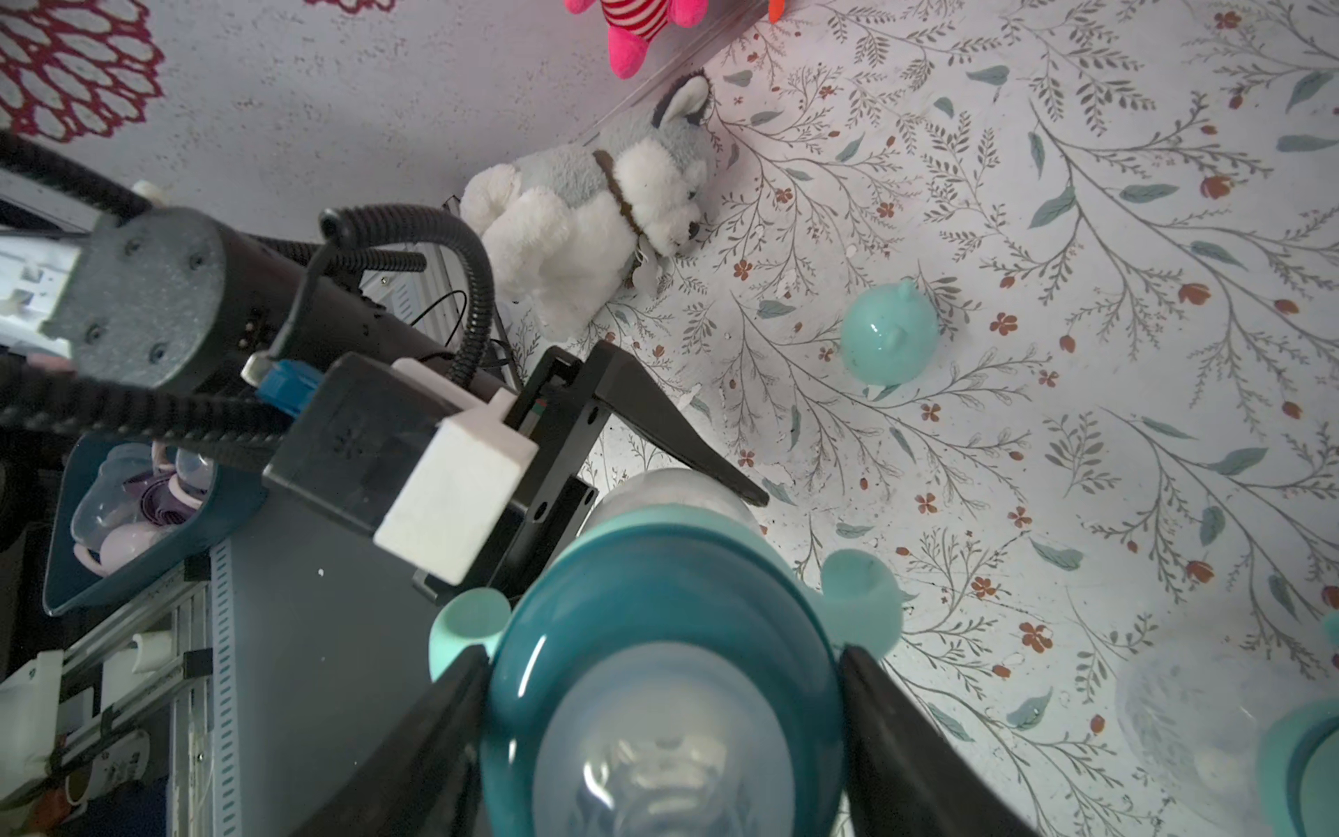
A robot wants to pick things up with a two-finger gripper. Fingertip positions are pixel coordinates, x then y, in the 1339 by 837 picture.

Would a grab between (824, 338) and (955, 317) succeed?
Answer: Yes

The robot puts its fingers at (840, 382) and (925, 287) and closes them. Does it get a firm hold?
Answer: Yes

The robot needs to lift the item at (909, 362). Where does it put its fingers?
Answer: [[827, 333], [954, 342]]

